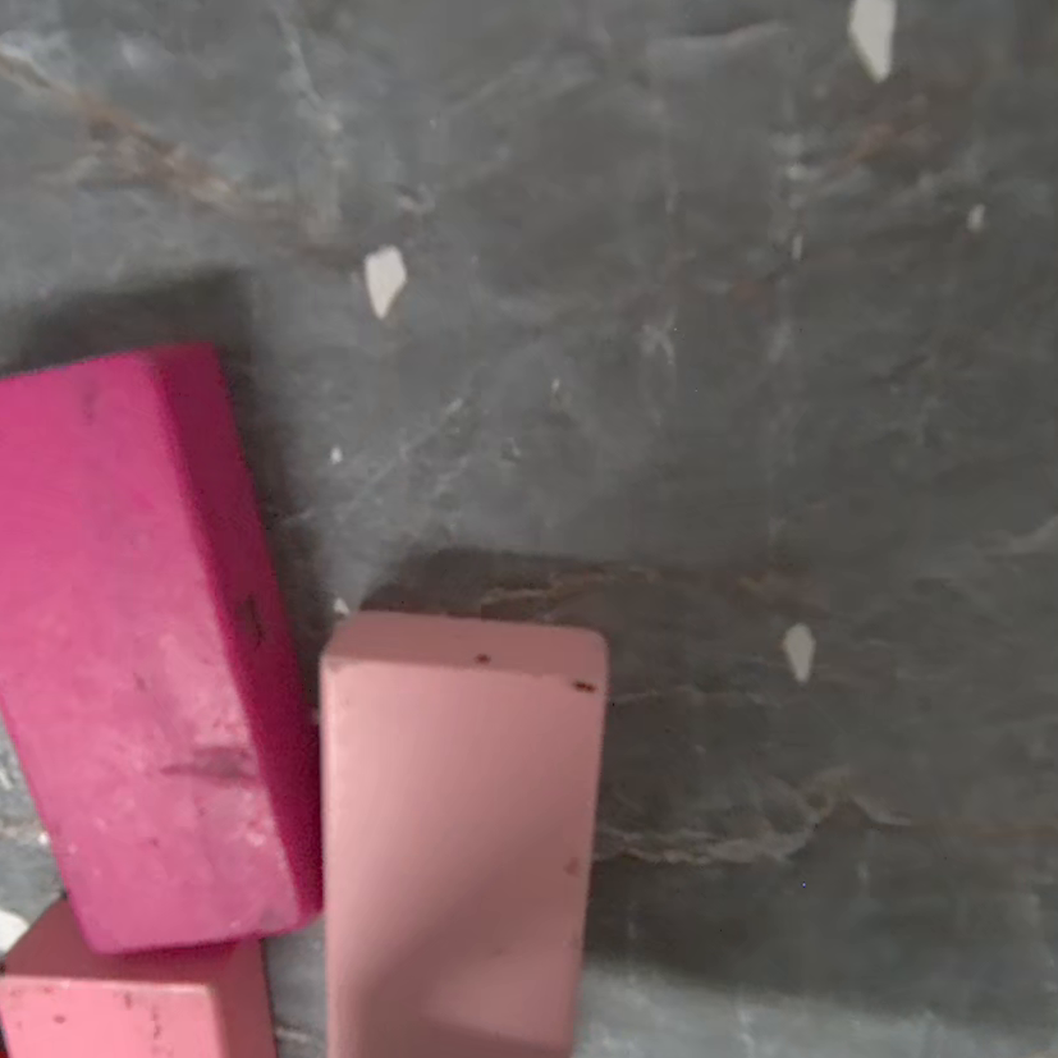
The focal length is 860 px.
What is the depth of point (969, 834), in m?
0.103
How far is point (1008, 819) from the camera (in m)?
0.102
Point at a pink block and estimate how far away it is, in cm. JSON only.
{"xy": [81, 473], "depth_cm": 8.3}
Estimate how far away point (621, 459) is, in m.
0.092
